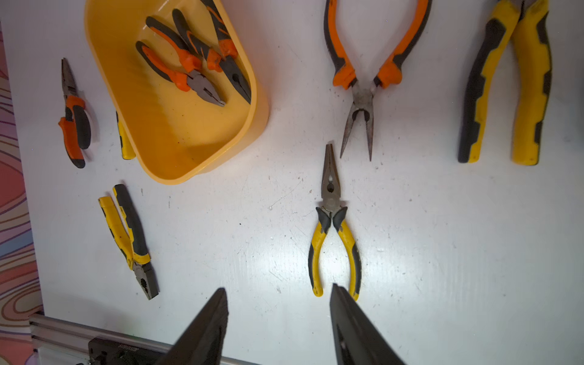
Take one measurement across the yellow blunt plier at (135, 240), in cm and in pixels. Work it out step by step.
Real size ≈ 4.4 cm
Endpoints: (119, 247), (144, 237)
Size in pixels = √((144 - 119)² + (247 - 237)²) = 27 px
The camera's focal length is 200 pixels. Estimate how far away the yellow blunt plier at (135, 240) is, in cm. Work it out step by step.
Distance from the camera = focal length × real size / size in pixels = 200 × 4.4 / 27 = 32.6 cm
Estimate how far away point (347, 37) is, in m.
0.222
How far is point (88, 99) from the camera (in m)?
0.352
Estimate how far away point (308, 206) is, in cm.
24.9
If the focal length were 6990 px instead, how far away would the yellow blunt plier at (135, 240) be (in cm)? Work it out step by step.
Distance from the camera = focal length × real size / size in pixels = 6990 × 4.4 / 27 = 1139.1 cm
